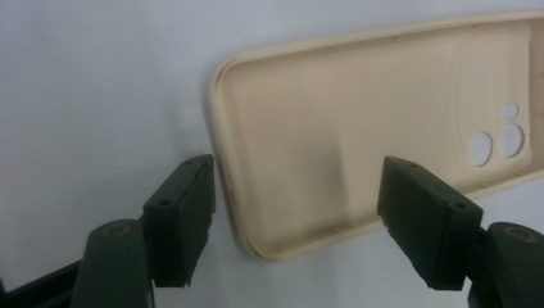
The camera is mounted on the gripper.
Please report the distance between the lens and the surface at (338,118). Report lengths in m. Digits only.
0.118
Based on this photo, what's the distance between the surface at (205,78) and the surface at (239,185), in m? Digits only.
0.043
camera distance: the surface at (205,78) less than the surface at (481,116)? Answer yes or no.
Yes.
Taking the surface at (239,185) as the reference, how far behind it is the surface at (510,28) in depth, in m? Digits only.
0.026
